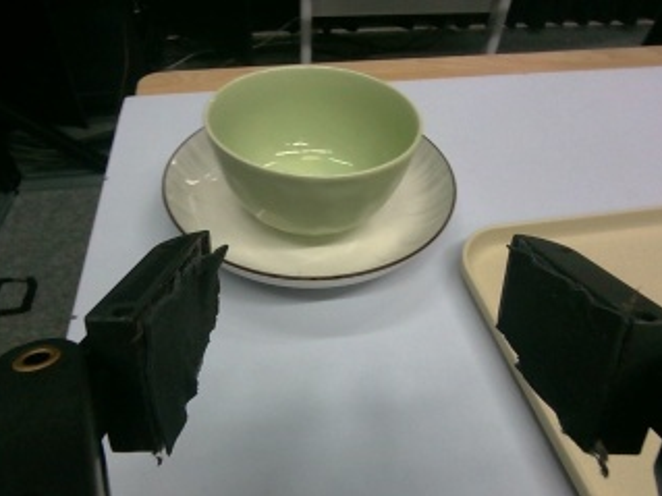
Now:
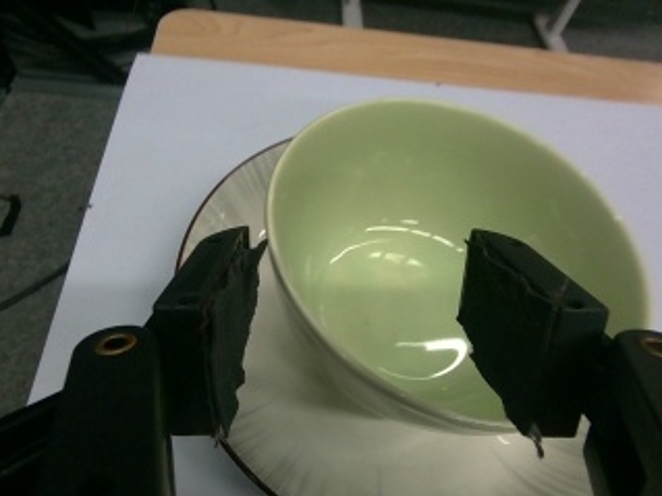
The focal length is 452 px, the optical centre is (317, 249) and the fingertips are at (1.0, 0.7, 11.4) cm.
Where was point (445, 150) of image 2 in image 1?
[325, 95]
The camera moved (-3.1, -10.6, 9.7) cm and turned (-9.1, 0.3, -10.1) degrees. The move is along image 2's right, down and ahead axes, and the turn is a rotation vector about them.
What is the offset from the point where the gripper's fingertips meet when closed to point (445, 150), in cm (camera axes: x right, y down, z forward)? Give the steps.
In image 1: (325, 95)
Lens distortion: small
Corrected for the turn = (325, 95) rotated by (9.1, -0.3, 10.1) degrees = (359, 14)
Disparity in y = 14 - 150 = -136 px
Pixels from centre = 14 - 249 = -235 px
Depth = (focal length * move down - pixels from centre * move ahead) / disparity = (452 * (-10.6) - (-235) * 9.7) / (-136) = (-4791.2 - (-2279.5)) / (-136) = -2511.7 / (-136) = 18.5 cm
Right of the camera = (x - centre x) * depth / focal length = (445 - 317) * 18.5 / 452 = 5.2 cm
Down from the camera = (y - centre y) * depth / focal length = (150 - 249) * 18.5 / 452 = -4.1 cm
From the fingertips = (right, down, depth) - fingertips = (5.2, -4.1, 18.5) - (1.0, 0.7, 11.4) = (4.2, -4.8, 7.1) cm
Would closing now pinch that exact spot? no
